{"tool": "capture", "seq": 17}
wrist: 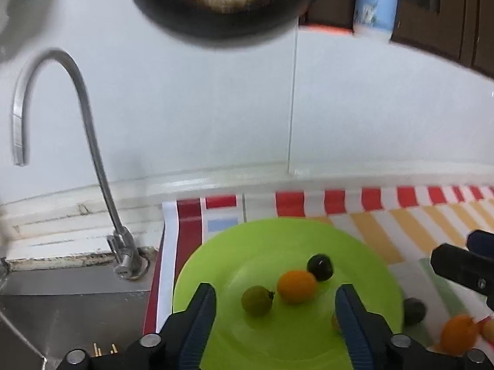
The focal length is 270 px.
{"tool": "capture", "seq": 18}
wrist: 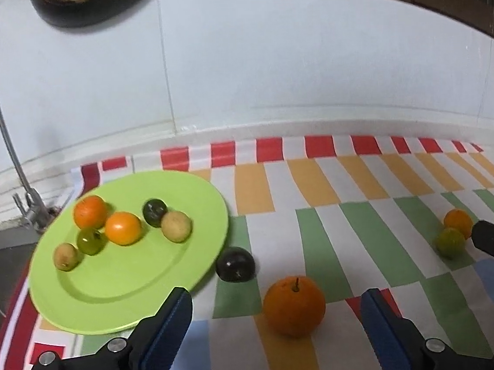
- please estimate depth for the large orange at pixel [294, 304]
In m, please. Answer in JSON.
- {"value_m": 0.156}
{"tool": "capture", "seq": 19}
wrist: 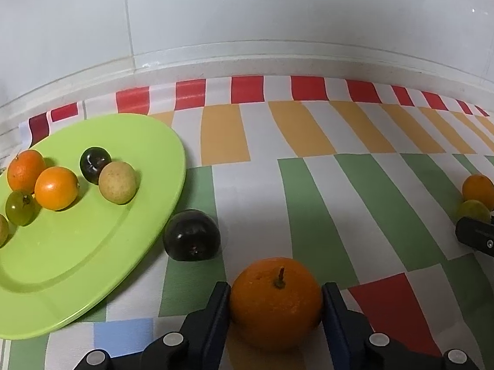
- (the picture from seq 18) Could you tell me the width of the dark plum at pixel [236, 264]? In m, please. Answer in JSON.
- {"value_m": 0.030}
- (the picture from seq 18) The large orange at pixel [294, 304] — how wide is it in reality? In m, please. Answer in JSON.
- {"value_m": 0.040}
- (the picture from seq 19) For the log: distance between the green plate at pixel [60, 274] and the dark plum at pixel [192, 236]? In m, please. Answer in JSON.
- {"value_m": 0.091}
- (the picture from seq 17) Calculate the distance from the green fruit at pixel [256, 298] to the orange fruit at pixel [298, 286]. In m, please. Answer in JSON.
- {"value_m": 0.040}
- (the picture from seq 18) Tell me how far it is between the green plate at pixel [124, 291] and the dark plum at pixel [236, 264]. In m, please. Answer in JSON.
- {"value_m": 0.098}
